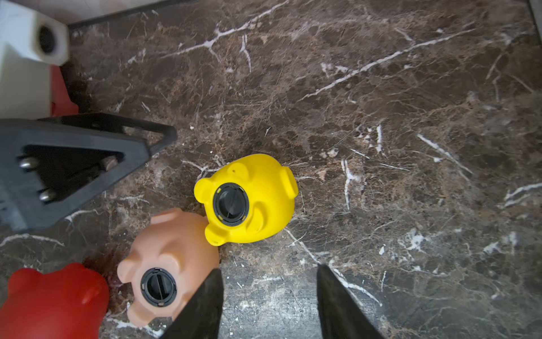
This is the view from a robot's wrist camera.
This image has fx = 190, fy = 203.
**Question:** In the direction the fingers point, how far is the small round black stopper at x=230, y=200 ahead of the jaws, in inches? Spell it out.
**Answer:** Five inches.

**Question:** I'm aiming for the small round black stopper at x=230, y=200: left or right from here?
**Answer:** Left.

